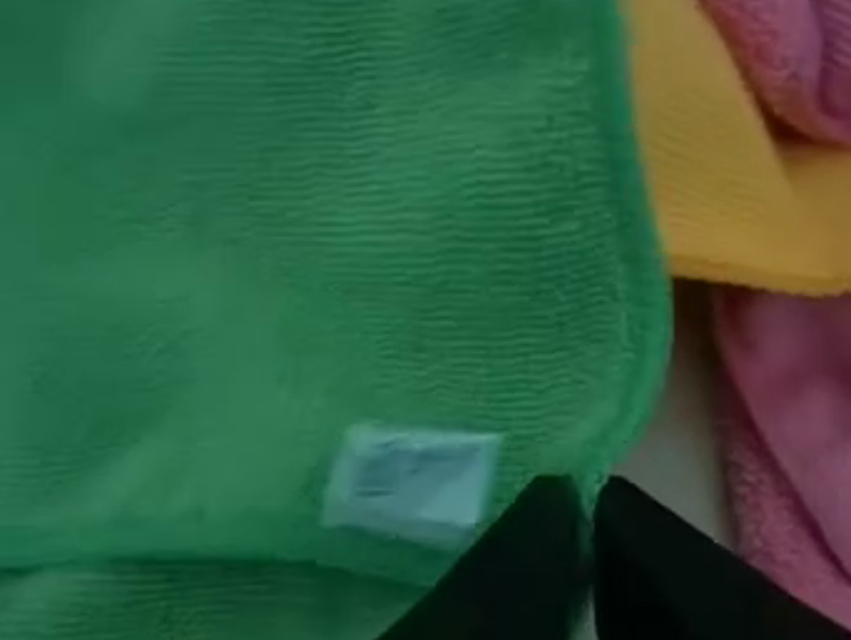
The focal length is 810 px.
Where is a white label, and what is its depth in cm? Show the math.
Position in the image: (411, 479)
Edges: (334, 471), (489, 494)
Size in pixels = √((489 − 334)² + (494 − 471)²) = 157 px
Physical size ≈ 2.3 cm
Distance = focal length × physical size / size in pixels = 810 × 2.3 / 157 = 11.9 cm
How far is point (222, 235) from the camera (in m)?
0.126
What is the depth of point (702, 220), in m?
0.134
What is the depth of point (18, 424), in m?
0.123
